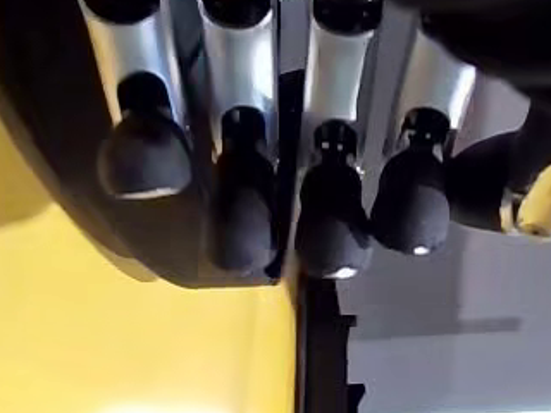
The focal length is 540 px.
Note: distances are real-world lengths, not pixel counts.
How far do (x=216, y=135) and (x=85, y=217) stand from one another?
0.048 meters

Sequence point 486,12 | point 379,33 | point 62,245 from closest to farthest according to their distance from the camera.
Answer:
1. point 486,12
2. point 379,33
3. point 62,245

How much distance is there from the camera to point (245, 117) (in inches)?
4.46

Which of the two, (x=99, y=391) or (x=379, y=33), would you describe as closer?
(x=379, y=33)

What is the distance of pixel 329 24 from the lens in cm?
9.9

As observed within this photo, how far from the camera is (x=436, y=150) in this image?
110mm

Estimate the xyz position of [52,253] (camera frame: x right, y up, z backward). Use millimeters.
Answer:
(-54, -12, -133)

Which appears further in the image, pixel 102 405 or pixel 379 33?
pixel 102 405

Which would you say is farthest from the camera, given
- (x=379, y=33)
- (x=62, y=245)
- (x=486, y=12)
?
(x=62, y=245)

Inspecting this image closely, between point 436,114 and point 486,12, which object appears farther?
point 436,114

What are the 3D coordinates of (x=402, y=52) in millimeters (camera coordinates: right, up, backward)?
(23, 27, -105)

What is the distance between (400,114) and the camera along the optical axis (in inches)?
4.41

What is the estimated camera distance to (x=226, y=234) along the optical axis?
110 mm

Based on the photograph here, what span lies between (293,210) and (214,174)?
0.085 ft

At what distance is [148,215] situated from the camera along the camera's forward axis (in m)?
0.151

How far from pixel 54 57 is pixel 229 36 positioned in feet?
0.149

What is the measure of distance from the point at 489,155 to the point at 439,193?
12 mm

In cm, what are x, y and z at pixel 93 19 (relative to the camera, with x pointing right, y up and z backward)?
(-3.1, 3.1, -10.2)

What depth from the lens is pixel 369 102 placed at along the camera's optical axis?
113mm

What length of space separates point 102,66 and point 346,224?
0.181 feet

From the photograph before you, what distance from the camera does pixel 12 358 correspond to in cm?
11.6

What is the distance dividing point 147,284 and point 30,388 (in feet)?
0.182

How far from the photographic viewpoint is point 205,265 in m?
0.168
